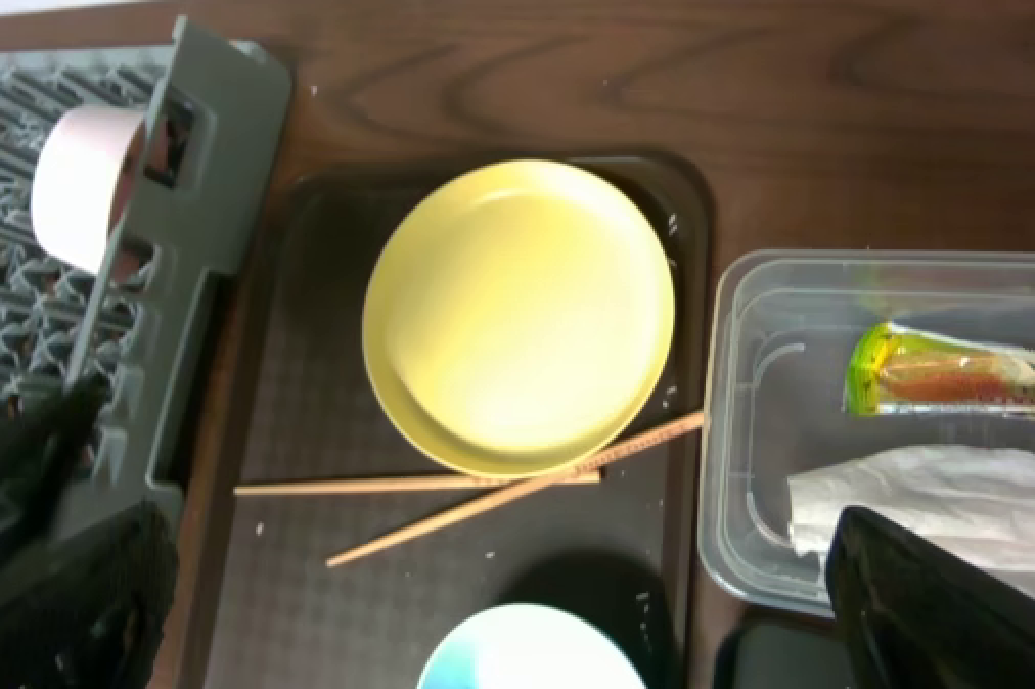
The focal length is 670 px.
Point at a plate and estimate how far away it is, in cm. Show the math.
Position in the image: (520, 309)
Endpoints: (374, 390), (662, 247)
Size in pixels = √((662 - 374)² + (390 - 247)²) = 322 px
Actual size ≈ 18.6 cm
Distance from the camera = focal length × actual size / size in pixels = 670 × 18.6 / 322 = 38.7 cm
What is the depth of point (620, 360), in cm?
36.6
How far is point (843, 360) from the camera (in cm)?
32.7
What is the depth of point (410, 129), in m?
0.453
